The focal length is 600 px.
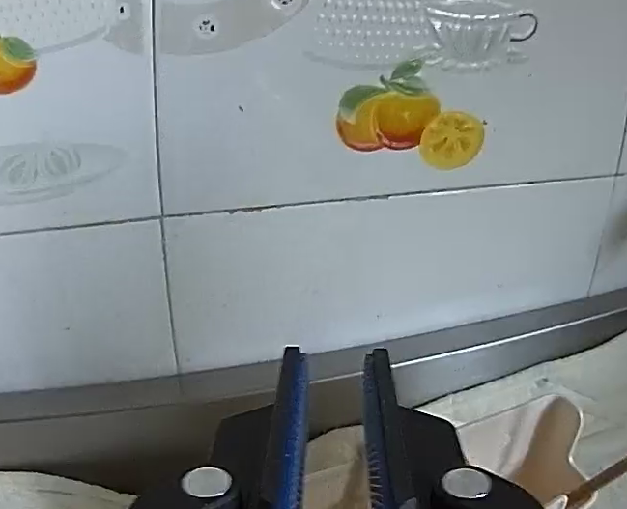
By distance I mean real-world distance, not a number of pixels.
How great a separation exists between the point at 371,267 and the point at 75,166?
19.1cm

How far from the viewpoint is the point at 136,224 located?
1.043 ft

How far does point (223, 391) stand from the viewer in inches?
14.37

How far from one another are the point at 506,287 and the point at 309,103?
0.211 m

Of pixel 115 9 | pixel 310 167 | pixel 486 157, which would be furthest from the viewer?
pixel 486 157

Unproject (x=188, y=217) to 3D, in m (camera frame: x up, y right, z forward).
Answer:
(0.020, -0.069, 0.326)

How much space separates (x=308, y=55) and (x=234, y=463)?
25.5 centimetres

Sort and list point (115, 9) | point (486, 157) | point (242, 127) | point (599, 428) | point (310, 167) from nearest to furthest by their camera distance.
point (115, 9) < point (242, 127) < point (310, 167) < point (486, 157) < point (599, 428)

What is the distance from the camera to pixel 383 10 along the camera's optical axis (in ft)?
0.998

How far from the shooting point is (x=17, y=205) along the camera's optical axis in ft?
0.956

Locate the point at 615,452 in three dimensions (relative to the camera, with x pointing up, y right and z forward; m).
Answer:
(-0.174, 0.256, 0.444)

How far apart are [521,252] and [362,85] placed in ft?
0.594

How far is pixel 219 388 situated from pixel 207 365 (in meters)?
0.018

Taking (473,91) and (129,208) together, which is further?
(473,91)

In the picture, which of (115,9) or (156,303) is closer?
(115,9)

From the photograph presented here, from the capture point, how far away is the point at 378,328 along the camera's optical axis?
40.4 cm

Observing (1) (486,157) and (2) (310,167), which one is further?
(1) (486,157)

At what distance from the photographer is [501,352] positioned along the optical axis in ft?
1.386

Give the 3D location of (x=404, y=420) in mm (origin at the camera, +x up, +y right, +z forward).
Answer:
(-29, 15, 99)

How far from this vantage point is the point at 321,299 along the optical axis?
1.245ft

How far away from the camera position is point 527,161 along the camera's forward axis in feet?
1.247

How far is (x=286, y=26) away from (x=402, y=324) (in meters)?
0.217

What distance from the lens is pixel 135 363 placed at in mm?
359
